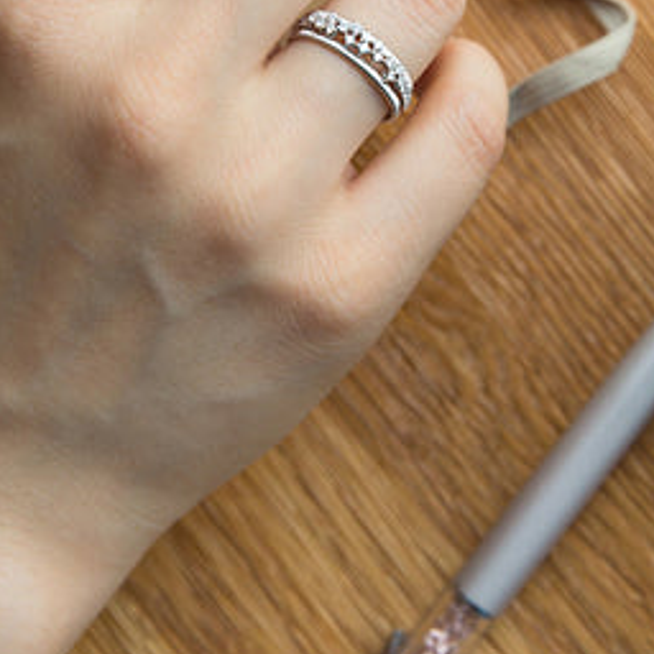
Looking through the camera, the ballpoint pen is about 0.304 m away.
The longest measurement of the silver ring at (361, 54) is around 0.019 m.
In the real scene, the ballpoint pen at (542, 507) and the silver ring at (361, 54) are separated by 0.076 m, point to point.
